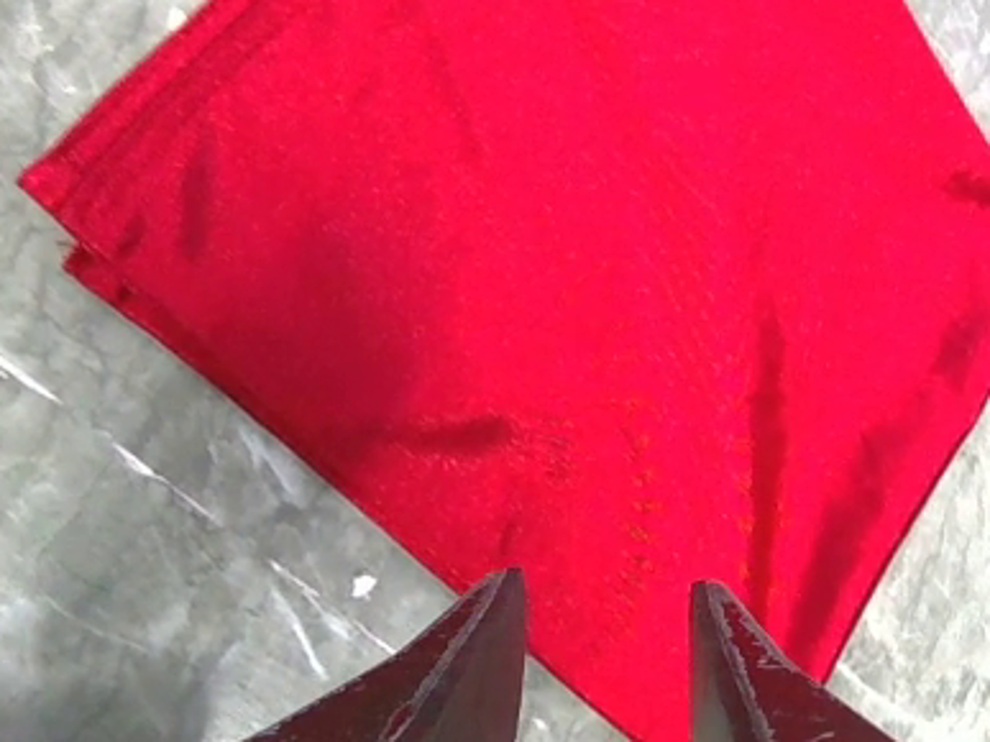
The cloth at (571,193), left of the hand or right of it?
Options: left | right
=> left
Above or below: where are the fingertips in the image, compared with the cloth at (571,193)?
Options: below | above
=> below
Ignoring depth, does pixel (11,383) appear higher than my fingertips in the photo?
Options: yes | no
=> yes
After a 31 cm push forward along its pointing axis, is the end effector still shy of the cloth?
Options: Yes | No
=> No
